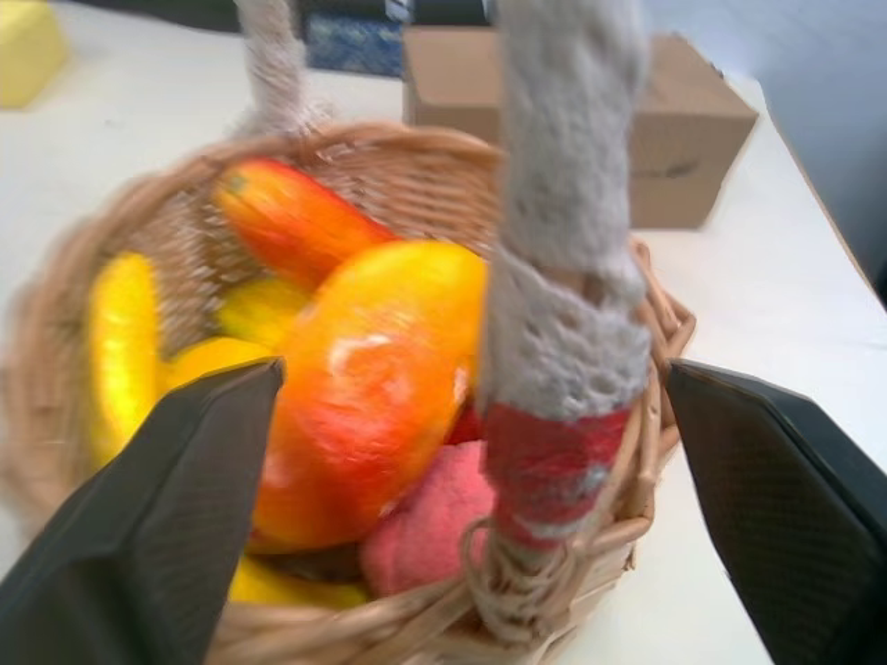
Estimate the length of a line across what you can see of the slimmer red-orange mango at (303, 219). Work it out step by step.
True size ≈ 3.9 cm
Endpoints: (271, 267), (325, 187)
Apparent size = √((325 − 271)² + (267 − 187)²) = 97 px
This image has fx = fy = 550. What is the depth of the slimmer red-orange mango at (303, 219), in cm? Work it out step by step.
Distance from the camera = focal length × true size / apparent size = 550 × 3.9 / 97 = 22.1 cm
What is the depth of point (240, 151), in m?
0.229
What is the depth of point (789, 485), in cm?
6.7
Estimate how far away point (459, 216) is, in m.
0.256
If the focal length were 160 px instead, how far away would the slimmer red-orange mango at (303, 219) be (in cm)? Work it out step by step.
Distance from the camera = focal length × true size / apparent size = 160 × 3.9 / 97 = 6.4 cm
